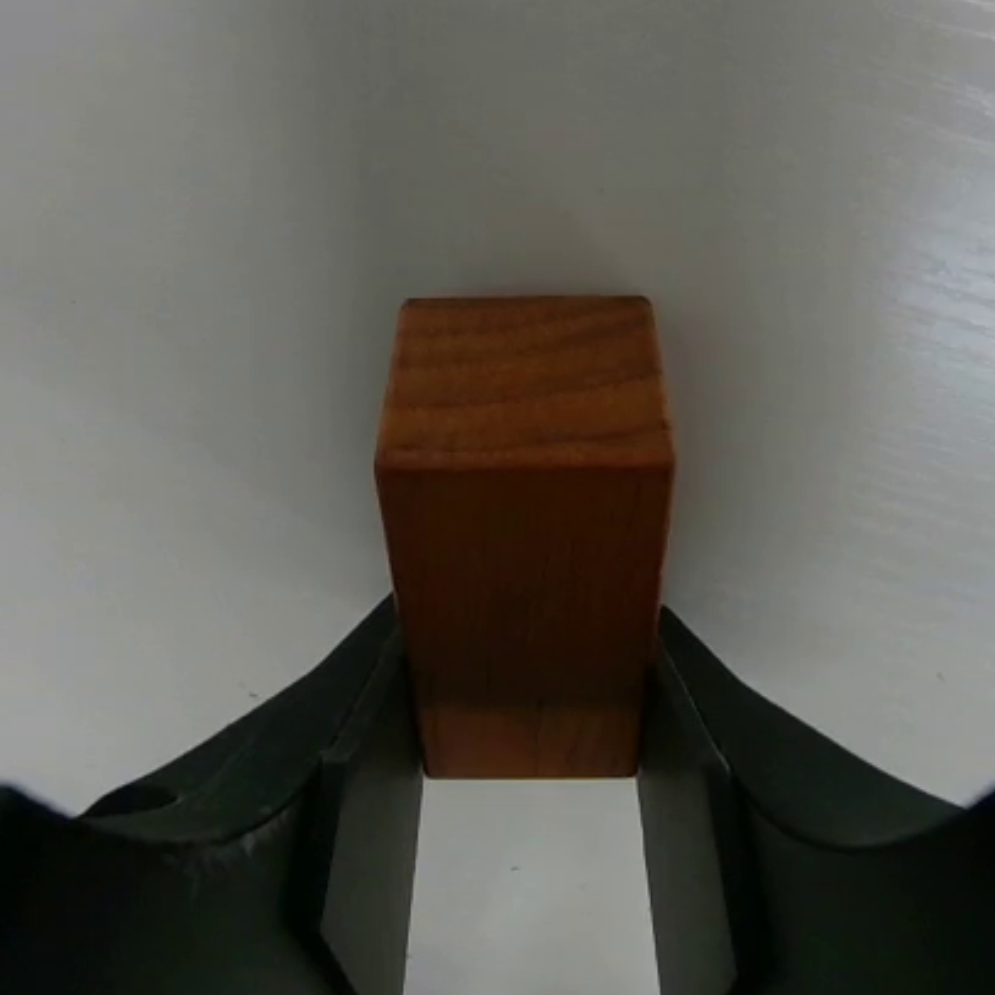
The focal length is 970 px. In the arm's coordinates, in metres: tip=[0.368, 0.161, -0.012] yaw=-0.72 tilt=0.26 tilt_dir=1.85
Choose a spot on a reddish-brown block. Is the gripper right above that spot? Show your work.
Reddish-brown block: at (526, 490)
Spot straight below the gripper: (525, 613)
Error right in the picture ≈ 0.007 m
Error up in the picture ≈ 0.053 m
Picture right, in the arm's axes = (cos(yaw), sin(yaw)) = (cos(-0.72), sin(-0.72)) = (0.752, -0.659)
Picture up, in the arm's axes = (-sin(yaw), cos(yaw)) = (0.659, 0.752)
Move = error right × picture right + error up × picture up = 0.007 × (0.752, -0.659) + 0.053 × (0.659, 0.752) = (0.040, 0.035) m
Goal = tip + move = (0.368, 0.161) + (0.040, 0.035) = (0.408, 0.196) m
Distance to move = √(0.040² + 0.035²) = 0.053 m
Lined up (within 0.02 m)? 0.053 ≥ 0.02, so no
